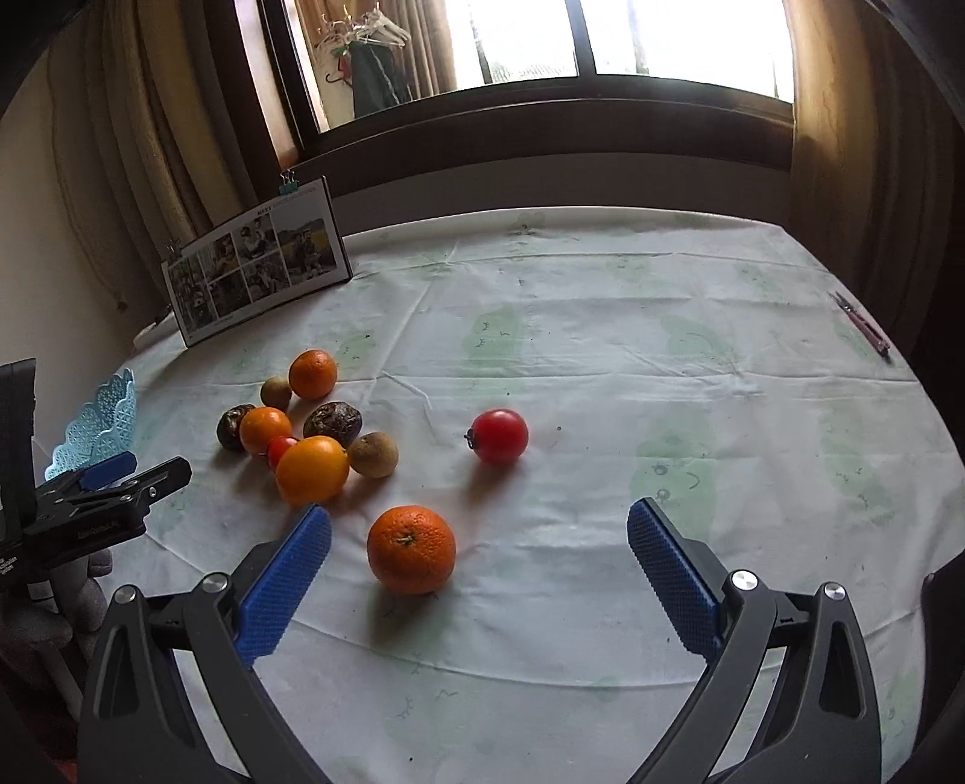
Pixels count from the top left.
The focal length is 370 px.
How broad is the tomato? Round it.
3 cm

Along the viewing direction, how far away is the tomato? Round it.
18 cm

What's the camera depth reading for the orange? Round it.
13 cm

